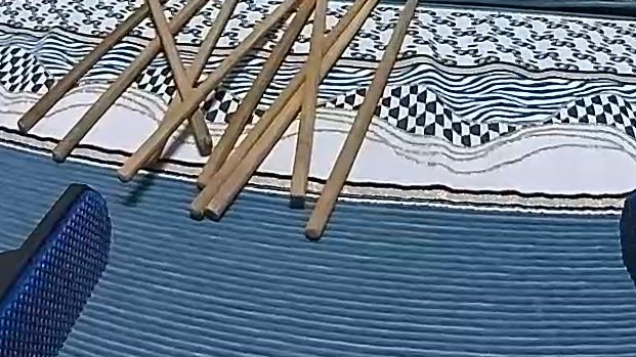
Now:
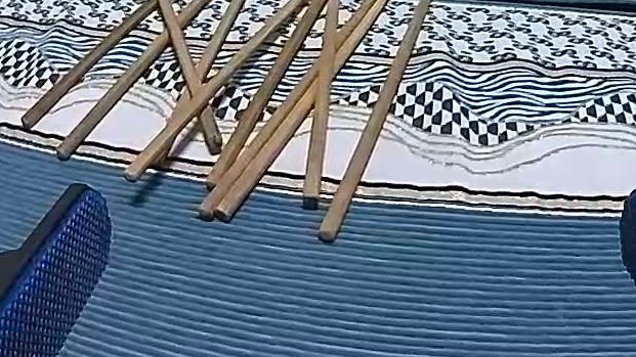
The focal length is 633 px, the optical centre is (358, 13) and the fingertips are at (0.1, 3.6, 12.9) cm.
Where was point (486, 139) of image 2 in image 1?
[469, 140]
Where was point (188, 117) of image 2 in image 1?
[179, 119]
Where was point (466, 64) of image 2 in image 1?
[450, 68]
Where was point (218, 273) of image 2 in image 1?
[208, 270]
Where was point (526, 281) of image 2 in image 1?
[507, 277]
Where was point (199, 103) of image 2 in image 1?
[190, 107]
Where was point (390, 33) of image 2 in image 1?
[376, 37]
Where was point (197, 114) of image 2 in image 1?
[187, 117]
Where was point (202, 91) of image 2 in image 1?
[192, 95]
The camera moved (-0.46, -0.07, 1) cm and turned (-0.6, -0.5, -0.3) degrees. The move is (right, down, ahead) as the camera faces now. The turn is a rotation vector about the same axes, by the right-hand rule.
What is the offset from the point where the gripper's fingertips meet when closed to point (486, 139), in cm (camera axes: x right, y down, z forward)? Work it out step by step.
Same point in image 1: (469, 140)
Lens distortion: too large to triangulate
Depth ≈ 31.0 cm
Right of the camera ≈ 6.5 cm
Down from the camera ≈ 6.4 cm
Offset = (right, down, depth) - fingertips = (6.5, 6.4, 31.0) - (0.1, 3.6, 12.9) = (6.4, 2.8, 18.1) cm
Is that point where the fingertips would close? no
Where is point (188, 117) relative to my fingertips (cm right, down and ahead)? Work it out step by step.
Same point in image 1: (179, 119)
Lens distortion: small
With the camera's turn undone = (179, 119) rotated by (0.6, 0.5, 0.3) degrees = (185, 111)
Shift in y = 111 - 117 = -6 px, too small to triangulate
Depth ≈ 30.3 cm
Right of the camera ≈ -8.5 cm
Down from the camera ≈ 5.2 cm
Offset = (right, down, depth) - fingertips = (-8.5, 5.2, 30.3) - (0.1, 3.6, 12.9) = (-8.6, 1.6, 17.4) cm
Is that point where the fingertips would close? no
